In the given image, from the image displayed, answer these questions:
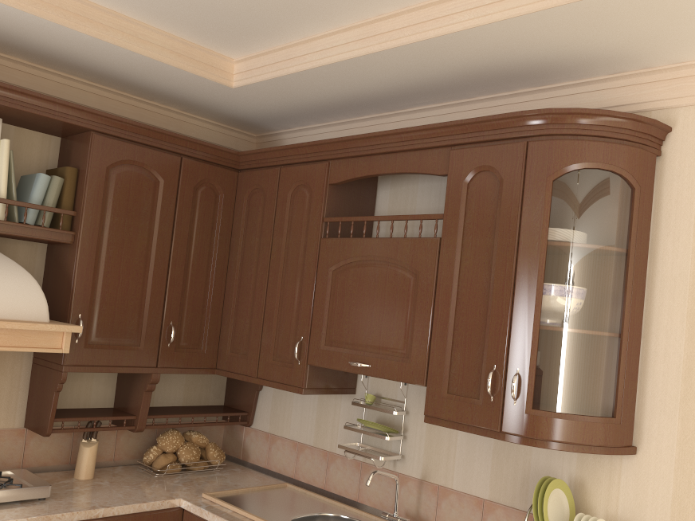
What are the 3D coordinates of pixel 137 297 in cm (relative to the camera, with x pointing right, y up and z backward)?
(-87, -15, -295)

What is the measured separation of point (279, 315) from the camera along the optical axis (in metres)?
2.97

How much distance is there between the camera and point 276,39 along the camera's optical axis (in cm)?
262

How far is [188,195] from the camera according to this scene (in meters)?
3.10

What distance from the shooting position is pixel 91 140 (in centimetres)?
280

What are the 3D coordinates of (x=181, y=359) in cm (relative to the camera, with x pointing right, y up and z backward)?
(-73, -43, -309)

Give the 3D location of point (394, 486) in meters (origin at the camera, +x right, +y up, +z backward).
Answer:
(0.19, -0.90, -2.79)

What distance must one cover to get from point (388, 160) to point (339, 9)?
22.9 inches

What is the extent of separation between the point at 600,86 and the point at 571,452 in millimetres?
1219

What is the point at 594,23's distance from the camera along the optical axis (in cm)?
197

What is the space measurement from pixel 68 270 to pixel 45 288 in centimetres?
22

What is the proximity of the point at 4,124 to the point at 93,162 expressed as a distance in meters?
0.41

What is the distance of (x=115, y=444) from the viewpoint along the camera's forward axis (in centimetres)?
320

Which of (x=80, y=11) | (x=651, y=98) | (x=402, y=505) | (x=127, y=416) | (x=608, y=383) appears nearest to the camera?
(x=608, y=383)

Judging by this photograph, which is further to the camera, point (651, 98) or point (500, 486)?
point (500, 486)

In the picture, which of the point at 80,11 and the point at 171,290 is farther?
the point at 171,290

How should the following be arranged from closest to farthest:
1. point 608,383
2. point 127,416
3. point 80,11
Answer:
point 608,383
point 80,11
point 127,416

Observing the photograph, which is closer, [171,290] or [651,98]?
[651,98]

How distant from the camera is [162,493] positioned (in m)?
2.82

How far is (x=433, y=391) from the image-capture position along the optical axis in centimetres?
234

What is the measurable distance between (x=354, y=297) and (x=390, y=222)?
0.47 metres

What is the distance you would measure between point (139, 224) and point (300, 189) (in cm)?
68

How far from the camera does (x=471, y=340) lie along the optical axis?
2.28 metres
